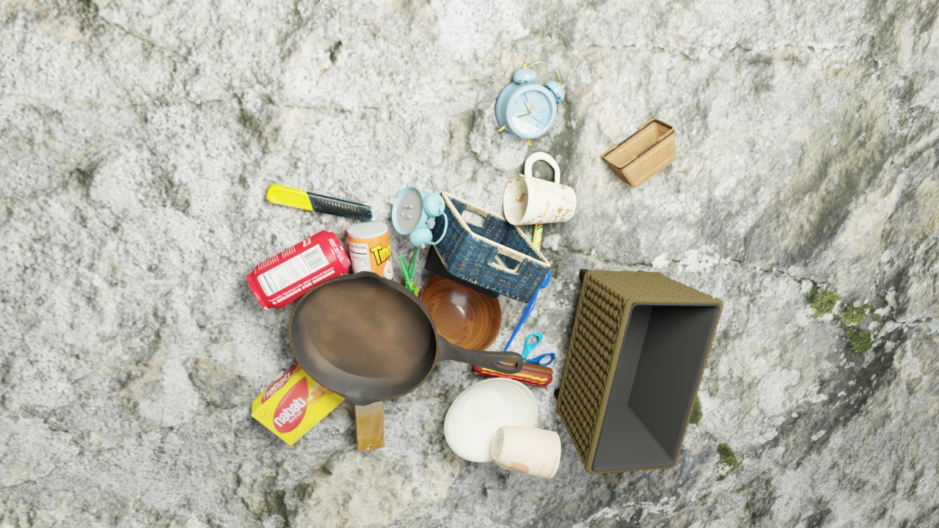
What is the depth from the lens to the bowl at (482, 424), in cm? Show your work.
Edge pixels: (444, 419), (538, 418)
Real size across the view ≈ 17.1 cm
Apparent size = sqrt((538 - 444)^2 + (419 - 418)^2) = 94 px
Focal length ≈ 670 px
Distance = focal length * real size / apparent size = 670 * 17.1 / 94 = 121.9 cm
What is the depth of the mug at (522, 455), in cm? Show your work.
Edge pixels: (491, 452), (561, 452)
Real size across the view ≈ 12.5 cm
Apparent size = 561 - 491 = 70 px
Distance = focal length * real size / apparent size = 670 * 12.5 / 70 = 119.6 cm
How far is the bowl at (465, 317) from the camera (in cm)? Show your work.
Edge pixels: (419, 296), (500, 328)
Real size across the view ≈ 14.4 cm
Apparent size = sqrt((500 - 419)^2 + (328 - 296)^2) = 87 px
Distance = focal length * real size / apparent size = 670 * 14.4 / 87 = 110.9 cm
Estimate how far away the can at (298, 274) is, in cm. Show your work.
Edge pixels: (253, 294), (343, 247)
Real size across the view ≈ 15.5 cm
Apparent size = sqrt((343 - 253)^2 + (294 - 247)^2) = 102 px
Distance = focal length * real size / apparent size = 670 * 15.5 / 102 = 101.8 cm
